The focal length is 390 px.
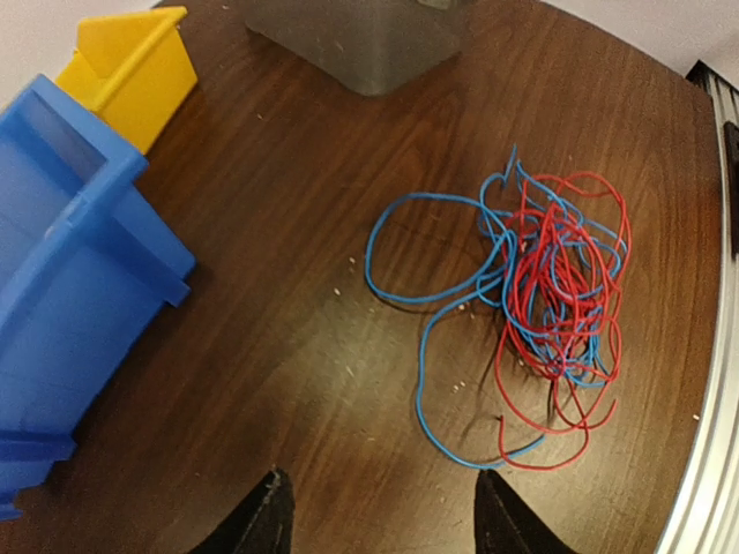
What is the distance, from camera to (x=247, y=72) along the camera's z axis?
30.0 centimetres

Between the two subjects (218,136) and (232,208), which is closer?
(232,208)

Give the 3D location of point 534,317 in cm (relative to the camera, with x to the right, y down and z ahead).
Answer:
(9.6, 1.8, 22.7)

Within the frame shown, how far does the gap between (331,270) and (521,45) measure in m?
0.306

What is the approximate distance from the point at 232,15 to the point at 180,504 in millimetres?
460

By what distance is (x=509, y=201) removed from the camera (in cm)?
25.8

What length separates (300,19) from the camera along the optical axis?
250 mm

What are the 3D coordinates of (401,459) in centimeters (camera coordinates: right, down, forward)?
(1.2, 9.5, 20.1)

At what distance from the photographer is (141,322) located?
21.2 centimetres

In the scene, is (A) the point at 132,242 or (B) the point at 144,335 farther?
(B) the point at 144,335

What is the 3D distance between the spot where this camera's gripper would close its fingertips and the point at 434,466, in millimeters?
120

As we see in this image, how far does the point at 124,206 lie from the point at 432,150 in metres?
0.207

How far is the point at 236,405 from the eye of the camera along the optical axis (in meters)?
0.208

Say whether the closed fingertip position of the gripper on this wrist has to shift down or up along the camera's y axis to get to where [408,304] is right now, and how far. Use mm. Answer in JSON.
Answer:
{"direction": "up", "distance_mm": 44}

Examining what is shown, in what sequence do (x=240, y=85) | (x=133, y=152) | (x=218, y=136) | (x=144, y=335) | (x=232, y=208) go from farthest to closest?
(x=240, y=85), (x=218, y=136), (x=232, y=208), (x=144, y=335), (x=133, y=152)

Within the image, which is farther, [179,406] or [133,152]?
[179,406]

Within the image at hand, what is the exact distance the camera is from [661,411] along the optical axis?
0.686ft

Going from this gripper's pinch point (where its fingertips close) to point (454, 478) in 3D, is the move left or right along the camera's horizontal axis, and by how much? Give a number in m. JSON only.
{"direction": "right", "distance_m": 0.041}

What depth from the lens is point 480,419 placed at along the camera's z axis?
20.9cm

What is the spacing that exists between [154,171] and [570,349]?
32.3 cm

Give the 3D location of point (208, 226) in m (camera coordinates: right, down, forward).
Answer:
(-0.117, -0.043, 0.246)

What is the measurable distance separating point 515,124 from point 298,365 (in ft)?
0.811

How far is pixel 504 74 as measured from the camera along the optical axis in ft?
1.004

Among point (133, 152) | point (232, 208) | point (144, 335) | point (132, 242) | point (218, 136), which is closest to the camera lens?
point (133, 152)

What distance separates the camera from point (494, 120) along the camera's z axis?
0.284 metres

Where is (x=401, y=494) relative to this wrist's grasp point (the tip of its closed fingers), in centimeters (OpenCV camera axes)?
(1.1, 6.1, 10.1)

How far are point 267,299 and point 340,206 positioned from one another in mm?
78
